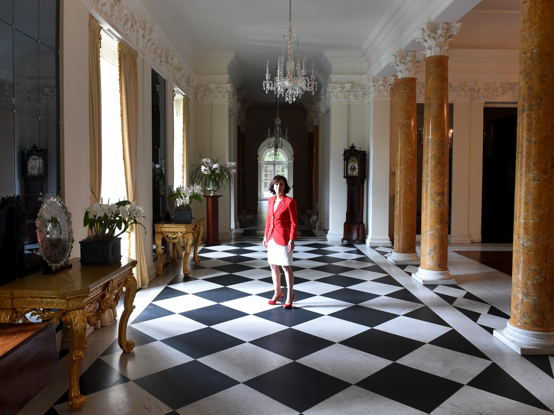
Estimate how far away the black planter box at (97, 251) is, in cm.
368.4
